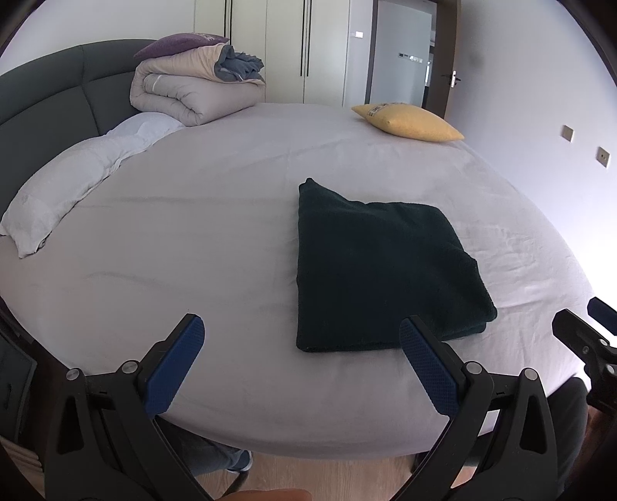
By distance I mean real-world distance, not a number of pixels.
The distance from pixel (138, 347) to pixel (258, 135) is 81.6 cm.
The distance from pixel (118, 214) to pixel (345, 146) is 72.5 cm.
The distance from pixel (357, 399) to pixel (422, 181) is 56.4 cm.
Of pixel (357, 399) and pixel (118, 214), the one in front from the camera's view is pixel (357, 399).
The camera sees pixel (258, 135) at a depth of 82.5 cm.
As for pixel (138, 347) and pixel (345, 146), the farther away is pixel (345, 146).
